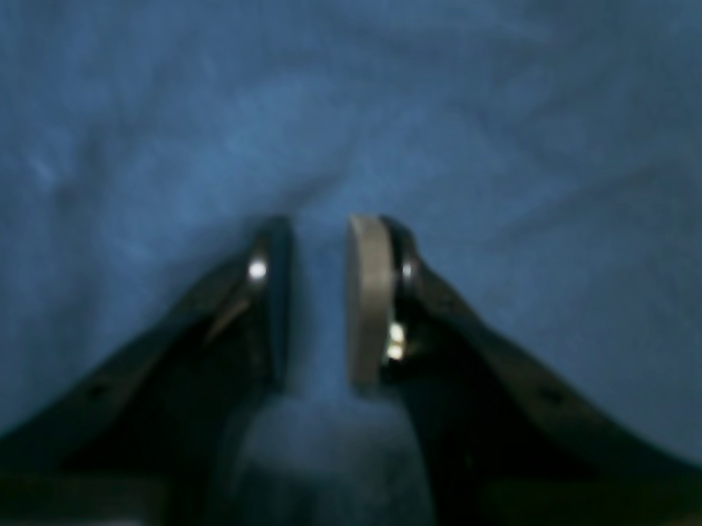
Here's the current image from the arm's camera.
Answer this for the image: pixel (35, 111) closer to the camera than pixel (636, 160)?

yes

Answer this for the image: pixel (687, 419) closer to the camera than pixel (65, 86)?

no

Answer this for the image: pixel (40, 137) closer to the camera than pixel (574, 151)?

yes

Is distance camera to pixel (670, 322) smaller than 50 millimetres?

no

